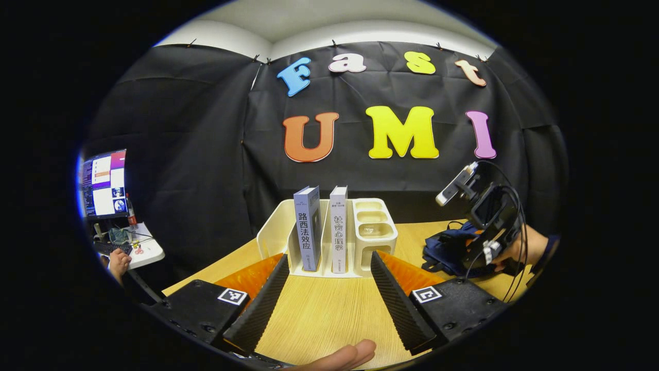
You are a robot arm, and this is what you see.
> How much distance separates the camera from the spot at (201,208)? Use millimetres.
Depth: 631 mm.
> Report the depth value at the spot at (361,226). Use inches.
Somewhere near 14.9 in.
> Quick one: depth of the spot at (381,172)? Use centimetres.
69.4 cm from the camera.
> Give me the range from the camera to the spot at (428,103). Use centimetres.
57.7 cm.
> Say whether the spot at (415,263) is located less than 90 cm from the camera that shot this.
yes
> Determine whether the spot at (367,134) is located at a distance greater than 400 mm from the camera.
yes
